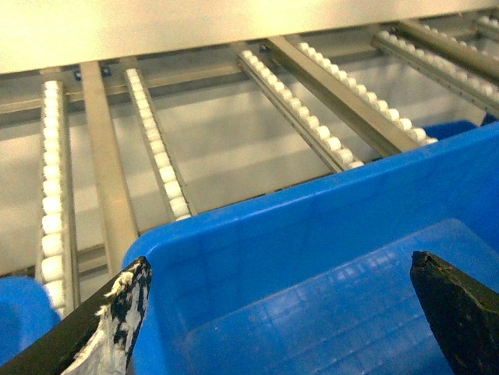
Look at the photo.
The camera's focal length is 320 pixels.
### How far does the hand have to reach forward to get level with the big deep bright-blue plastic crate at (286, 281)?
roughly 17.4 centimetres

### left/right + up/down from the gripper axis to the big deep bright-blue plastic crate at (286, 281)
right 2.3 centimetres / down 18.3 centimetres

